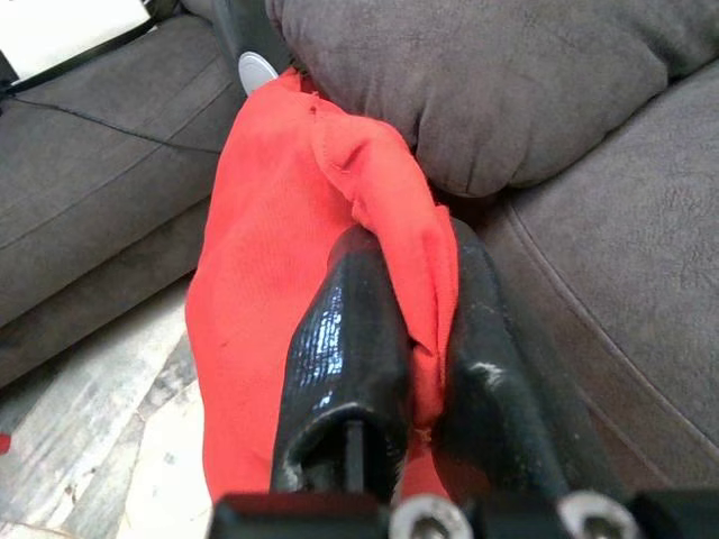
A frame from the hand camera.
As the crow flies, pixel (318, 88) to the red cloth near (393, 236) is 29.2 cm.
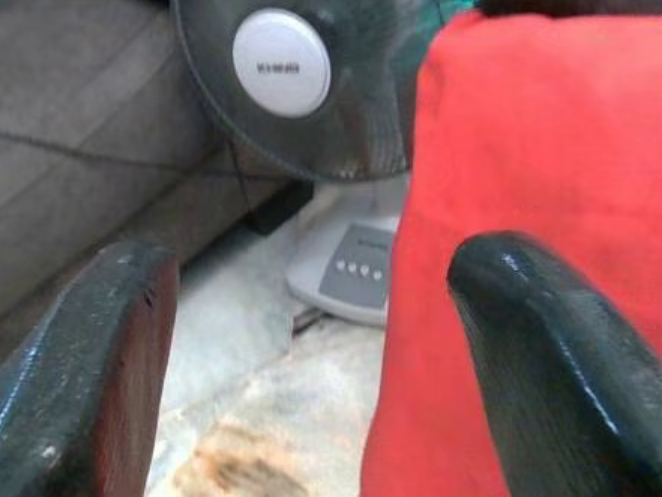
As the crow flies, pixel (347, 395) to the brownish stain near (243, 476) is 15.9 cm.
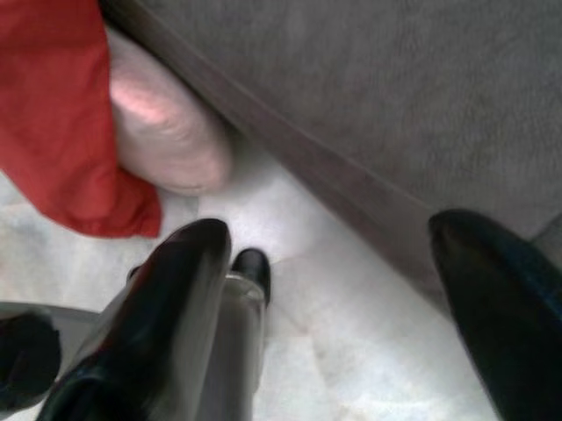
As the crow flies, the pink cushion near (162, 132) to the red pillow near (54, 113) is 9.5 cm.
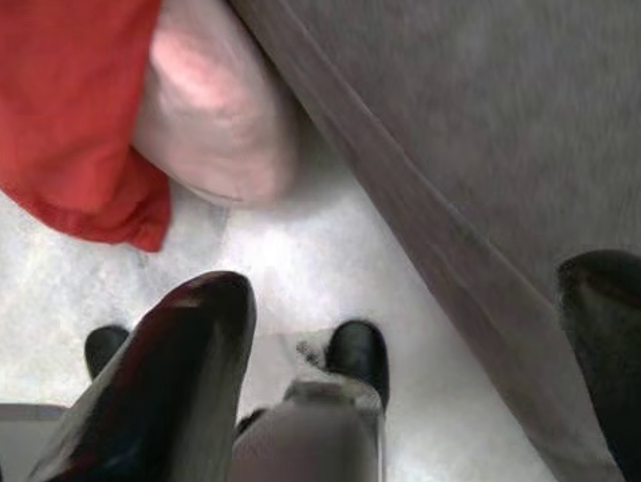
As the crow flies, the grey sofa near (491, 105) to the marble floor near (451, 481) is 52.9 cm.
